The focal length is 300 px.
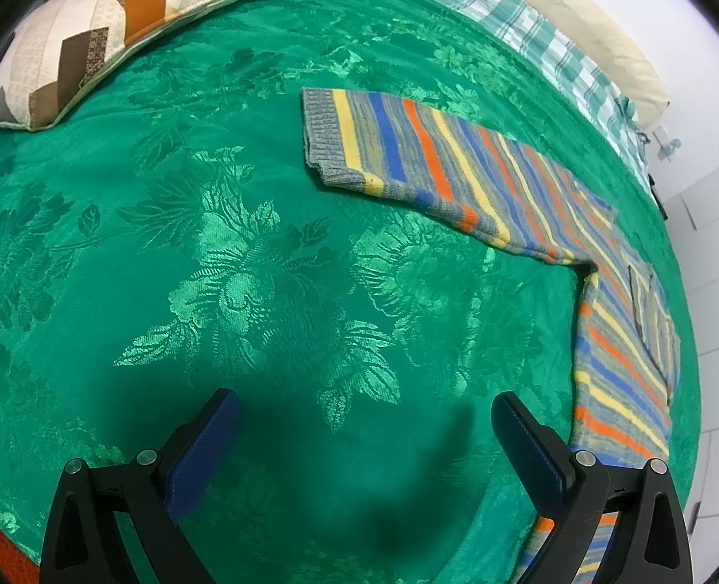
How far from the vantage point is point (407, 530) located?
99 mm

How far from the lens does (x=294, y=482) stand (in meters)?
0.094

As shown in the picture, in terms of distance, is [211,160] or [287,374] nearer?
[287,374]

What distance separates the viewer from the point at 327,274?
129 millimetres

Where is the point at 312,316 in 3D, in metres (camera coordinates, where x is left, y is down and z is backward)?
(0.019, 0.010, -0.120)

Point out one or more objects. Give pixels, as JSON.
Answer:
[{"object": "patchwork pillow", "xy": [89, 46]}]

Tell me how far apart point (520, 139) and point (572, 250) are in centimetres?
13.8

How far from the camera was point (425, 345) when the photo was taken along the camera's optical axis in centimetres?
13.3

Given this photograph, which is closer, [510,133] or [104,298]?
[104,298]

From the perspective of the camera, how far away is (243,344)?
106mm

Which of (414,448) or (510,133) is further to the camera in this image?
(510,133)

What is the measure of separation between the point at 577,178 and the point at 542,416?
1.053 feet

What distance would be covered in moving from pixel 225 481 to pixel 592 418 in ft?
0.796

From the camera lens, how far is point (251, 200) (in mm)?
130

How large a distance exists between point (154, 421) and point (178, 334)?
0.035 meters

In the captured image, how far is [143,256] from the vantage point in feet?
0.333

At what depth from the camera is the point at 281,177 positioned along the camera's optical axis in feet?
0.457

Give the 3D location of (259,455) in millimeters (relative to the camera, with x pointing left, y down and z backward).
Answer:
(37, 59, -94)
